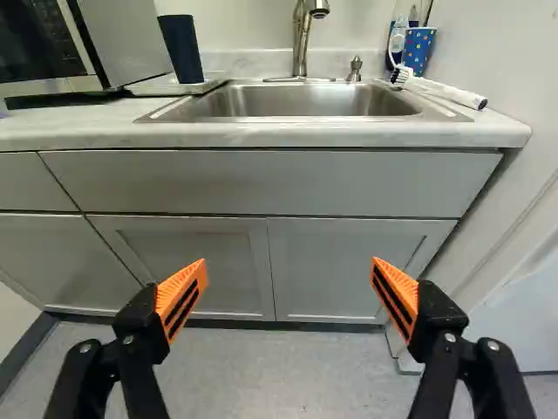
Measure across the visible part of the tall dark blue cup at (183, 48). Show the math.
Real size ≈ 7.5 cm
Edge pixels: (168, 51), (197, 46)
Size in pixels = √((197 - 168)² + (51 - 46)²) = 29 px
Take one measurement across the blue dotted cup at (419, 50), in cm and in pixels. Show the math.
Real size ≈ 9.1 cm
Edge pixels: (404, 46), (431, 53)
Size in pixels = √((431 - 404)² + (53 - 46)²) = 28 px
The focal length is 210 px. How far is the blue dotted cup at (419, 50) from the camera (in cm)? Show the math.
Depth = focal length · real size / size in pixels = 210 · 9.1 / 28 = 68.2 cm
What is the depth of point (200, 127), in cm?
36.8
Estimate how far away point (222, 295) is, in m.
0.761
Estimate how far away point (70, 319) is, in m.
0.968
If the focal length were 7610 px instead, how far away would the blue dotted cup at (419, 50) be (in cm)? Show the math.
Depth = focal length · real size / size in pixels = 7610 · 9.1 / 28 = 2473.2 cm
